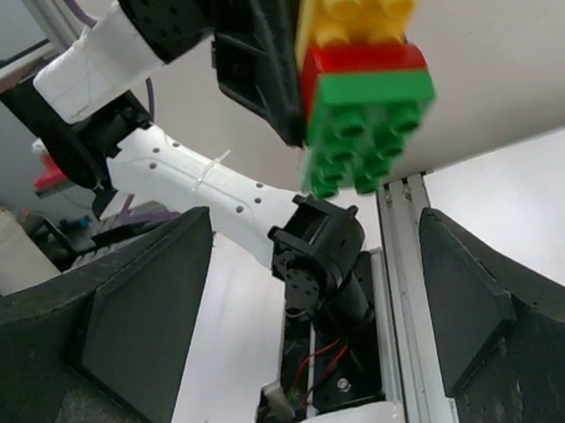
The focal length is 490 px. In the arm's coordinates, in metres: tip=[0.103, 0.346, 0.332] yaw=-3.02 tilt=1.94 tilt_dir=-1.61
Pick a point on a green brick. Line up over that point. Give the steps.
Green brick: at (369, 129)
Spot straight below the gripper: below the image
Offset right in the image ≈ 0.025 m
Offset up in the image ≈ 0.007 m
Image right, in the arm's axes = (cos(yaw), sin(yaw)) = (cos(-3.02), sin(-3.02)) = (-0.993, -0.121)
Image up, in the arm's axes = (-sin(yaw), cos(yaw)) = (0.121, -0.993)
Move = offset right × image right + offset up × image up = 0.025 × (-0.993, -0.121) + 0.007 × (0.121, -0.993) = (-0.024, -0.010) m
Goal = tip + move = (0.103, 0.346) + (-0.024, -0.010) = (0.079, 0.336) m
Length of the move = √((-0.024)² + (-0.010)²) = 0.026 m
Lined up before moving (within 0.02 m)? 0.026 ≥ 0.02, so no
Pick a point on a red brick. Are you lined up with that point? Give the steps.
Red brick: at (362, 60)
Spot straight below the gripper: below the image
Offset right in the image ≈ 0.030 m
Offset up in the image ≈ 0.012 m
Image right, in the arm's axes = (cos(yaw), sin(yaw)) = (cos(-3.02), sin(-3.02)) = (-0.993, -0.121)
Image up, in the arm's axes = (-sin(yaw), cos(yaw)) = (0.121, -0.993)
Move = offset right × image right + offset up × image up = 0.030 × (-0.993, -0.121) + 0.012 × (0.121, -0.993) = (-0.028, -0.016) m
Goal = tip + move = (0.103, 0.346) + (-0.028, -0.016) = (0.075, 0.330) m
Length of the move = √((-0.028)² + (-0.016)²) = 0.032 m
Lined up (within 0.02 m)? 0.032 ≥ 0.02, so no
